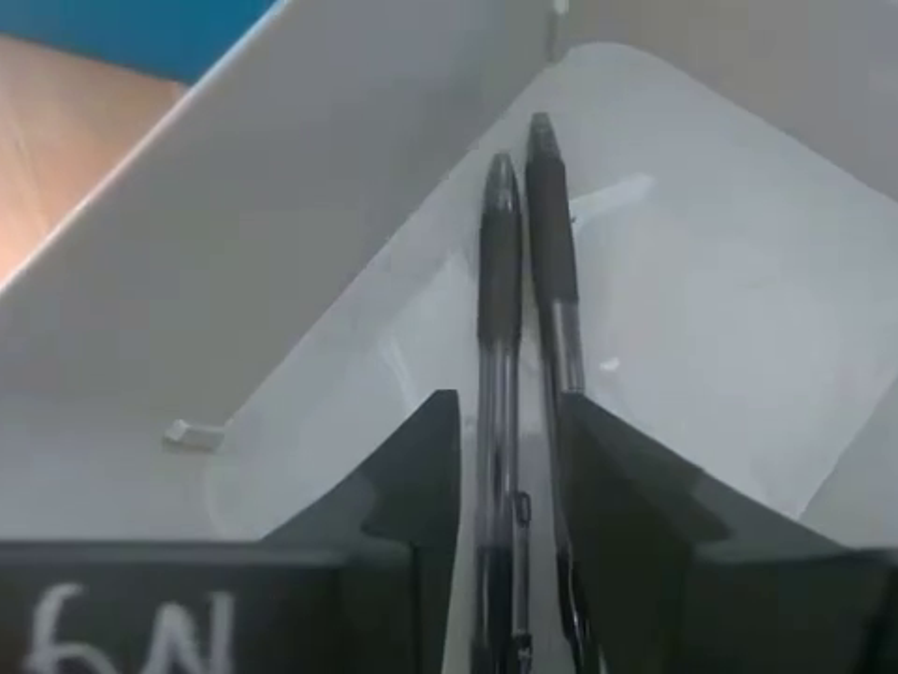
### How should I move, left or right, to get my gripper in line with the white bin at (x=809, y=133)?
My answer: right.

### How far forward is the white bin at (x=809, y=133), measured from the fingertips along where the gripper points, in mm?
The white bin at (x=809, y=133) is 75 mm ahead.

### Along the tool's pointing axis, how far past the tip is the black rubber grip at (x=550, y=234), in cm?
5.7 cm along the approach axis.

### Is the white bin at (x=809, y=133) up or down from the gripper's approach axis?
In the end effector's frame, the vertical direction toward the white bin at (x=809, y=133) is up.

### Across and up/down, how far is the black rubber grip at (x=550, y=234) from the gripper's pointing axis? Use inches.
Move the gripper 0.6 in to the right and 1.0 in up.

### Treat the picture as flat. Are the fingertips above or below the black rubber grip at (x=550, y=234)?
The fingertips appear below the black rubber grip at (x=550, y=234) in the picture.

